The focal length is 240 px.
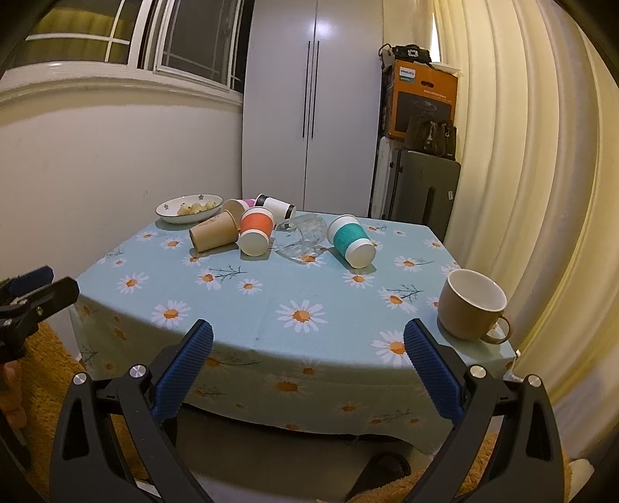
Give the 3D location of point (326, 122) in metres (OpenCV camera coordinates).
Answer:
(0.141, -0.962, 1.503)

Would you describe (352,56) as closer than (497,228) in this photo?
No

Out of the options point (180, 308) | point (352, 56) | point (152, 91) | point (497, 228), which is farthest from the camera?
point (352, 56)

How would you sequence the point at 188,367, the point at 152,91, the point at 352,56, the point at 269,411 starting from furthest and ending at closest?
the point at 352,56 → the point at 152,91 → the point at 269,411 → the point at 188,367

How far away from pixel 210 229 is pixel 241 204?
0.377 feet

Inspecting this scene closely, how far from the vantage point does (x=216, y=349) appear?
262mm

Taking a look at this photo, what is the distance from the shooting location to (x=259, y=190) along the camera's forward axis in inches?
71.17

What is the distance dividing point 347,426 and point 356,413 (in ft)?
0.19

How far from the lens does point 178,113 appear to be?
88.1 cm

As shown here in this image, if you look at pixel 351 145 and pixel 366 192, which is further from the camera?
pixel 366 192

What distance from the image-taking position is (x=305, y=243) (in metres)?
0.49

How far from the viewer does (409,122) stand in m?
1.12

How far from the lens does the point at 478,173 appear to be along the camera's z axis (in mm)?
968

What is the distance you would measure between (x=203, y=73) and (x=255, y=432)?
67.20 inches

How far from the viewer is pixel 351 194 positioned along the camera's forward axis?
5.698 ft

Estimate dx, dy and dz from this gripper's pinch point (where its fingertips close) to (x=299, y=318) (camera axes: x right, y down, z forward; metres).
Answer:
(-0.010, 0.045, 0.180)

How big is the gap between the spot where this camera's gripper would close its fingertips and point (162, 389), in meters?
0.09

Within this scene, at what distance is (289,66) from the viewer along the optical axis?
4.317 ft

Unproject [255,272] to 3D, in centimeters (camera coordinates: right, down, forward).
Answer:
(-8.8, 2.5, 40.2)

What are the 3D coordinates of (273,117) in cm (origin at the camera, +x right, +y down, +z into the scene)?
(-24.5, -102.7, 152.3)

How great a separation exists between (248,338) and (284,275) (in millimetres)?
147

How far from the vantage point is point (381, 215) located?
5.058 ft

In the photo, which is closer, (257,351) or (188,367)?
(188,367)

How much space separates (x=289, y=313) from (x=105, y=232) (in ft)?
2.54

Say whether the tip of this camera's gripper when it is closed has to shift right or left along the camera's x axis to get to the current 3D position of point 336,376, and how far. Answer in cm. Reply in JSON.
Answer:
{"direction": "right", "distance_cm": 3.3}

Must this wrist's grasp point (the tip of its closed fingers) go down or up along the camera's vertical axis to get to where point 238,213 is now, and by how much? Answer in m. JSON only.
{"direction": "up", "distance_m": 0.138}

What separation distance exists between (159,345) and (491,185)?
1.34 meters
